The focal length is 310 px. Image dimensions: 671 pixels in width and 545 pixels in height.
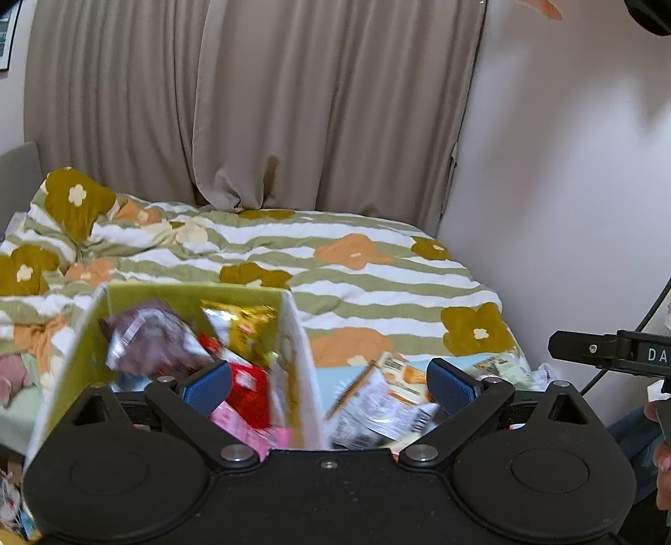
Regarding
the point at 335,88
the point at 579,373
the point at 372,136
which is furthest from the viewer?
the point at 372,136

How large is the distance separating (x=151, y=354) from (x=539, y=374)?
1.115 m

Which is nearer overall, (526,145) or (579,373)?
(579,373)

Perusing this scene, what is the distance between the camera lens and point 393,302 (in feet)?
3.086

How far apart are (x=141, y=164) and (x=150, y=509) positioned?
153.0 centimetres

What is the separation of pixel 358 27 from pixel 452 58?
1.578 ft

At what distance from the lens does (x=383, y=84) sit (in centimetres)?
116.3

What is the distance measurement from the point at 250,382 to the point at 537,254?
1106 millimetres

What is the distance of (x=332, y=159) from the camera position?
138.9cm

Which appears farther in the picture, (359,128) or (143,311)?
(359,128)

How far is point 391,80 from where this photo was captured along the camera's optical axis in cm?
114.4

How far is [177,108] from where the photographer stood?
40.22 inches

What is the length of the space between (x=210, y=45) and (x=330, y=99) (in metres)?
0.573

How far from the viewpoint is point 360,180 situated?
1.444 meters

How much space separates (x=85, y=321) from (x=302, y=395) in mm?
253

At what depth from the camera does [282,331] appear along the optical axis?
1.307 feet

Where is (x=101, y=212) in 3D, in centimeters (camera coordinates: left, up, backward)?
(81.7, 28.8, -87.5)

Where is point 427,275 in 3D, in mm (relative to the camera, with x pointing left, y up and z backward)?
(-351, 63, -1088)

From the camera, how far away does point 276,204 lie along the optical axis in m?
1.388

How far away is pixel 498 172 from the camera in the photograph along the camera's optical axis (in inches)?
44.35

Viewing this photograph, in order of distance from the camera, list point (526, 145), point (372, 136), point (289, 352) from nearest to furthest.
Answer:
1. point (289, 352)
2. point (526, 145)
3. point (372, 136)

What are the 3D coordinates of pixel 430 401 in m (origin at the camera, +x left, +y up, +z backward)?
(-0.131, -0.142, -0.376)

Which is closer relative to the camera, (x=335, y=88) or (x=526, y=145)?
(x=526, y=145)
